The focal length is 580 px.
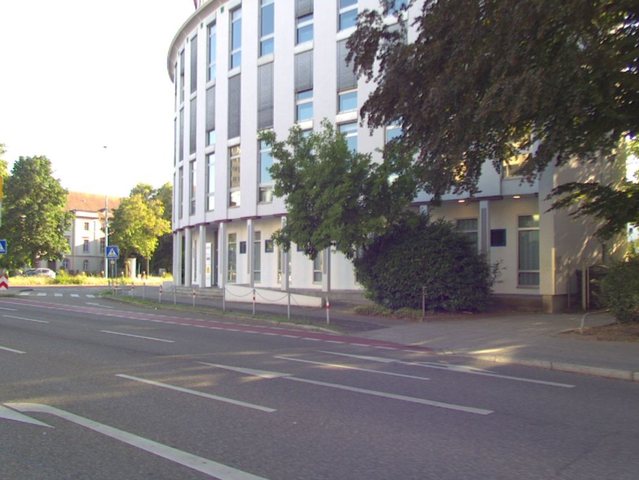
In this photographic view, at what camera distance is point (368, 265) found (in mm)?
20377

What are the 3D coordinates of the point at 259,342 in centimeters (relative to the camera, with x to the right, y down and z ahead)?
(-126, 208, 1200)

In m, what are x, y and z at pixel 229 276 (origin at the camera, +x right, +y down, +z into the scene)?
(-5.15, 2.03, 32.91)

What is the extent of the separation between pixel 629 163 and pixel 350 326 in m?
23.0

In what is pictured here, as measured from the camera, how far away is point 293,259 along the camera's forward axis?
95.1 feet

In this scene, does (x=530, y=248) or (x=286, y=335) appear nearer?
(x=286, y=335)

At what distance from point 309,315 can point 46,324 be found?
7921mm

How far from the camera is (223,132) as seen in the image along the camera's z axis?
30872 mm

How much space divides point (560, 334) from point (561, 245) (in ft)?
23.6

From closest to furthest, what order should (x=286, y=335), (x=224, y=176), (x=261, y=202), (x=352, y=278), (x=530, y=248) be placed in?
(x=286, y=335), (x=530, y=248), (x=352, y=278), (x=261, y=202), (x=224, y=176)

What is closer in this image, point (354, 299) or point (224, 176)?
point (354, 299)

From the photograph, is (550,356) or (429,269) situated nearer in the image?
(550,356)

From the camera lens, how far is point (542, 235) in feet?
65.5

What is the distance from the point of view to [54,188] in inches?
2916

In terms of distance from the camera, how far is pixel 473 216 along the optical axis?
78.7 ft

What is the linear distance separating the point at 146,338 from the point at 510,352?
7.28 metres

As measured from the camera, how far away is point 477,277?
63.0 ft

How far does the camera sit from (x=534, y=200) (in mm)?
22469

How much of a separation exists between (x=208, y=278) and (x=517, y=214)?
16653mm

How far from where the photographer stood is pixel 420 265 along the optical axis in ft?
60.5

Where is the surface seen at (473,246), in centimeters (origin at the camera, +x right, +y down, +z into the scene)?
(495, 23, 1930)

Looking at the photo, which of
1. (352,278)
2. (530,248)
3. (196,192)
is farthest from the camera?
(196,192)

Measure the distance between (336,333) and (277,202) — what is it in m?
13.6
